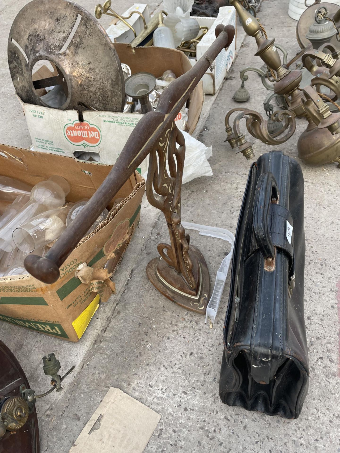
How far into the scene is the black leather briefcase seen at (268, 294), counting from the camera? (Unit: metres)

0.790 m from the camera.

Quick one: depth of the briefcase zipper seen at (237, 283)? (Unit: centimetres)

Depth: 87.1 cm.

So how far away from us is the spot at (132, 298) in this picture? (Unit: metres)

Looks like 1.081 m.

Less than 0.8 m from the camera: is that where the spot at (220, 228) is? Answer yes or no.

no

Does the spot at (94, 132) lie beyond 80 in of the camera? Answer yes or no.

no

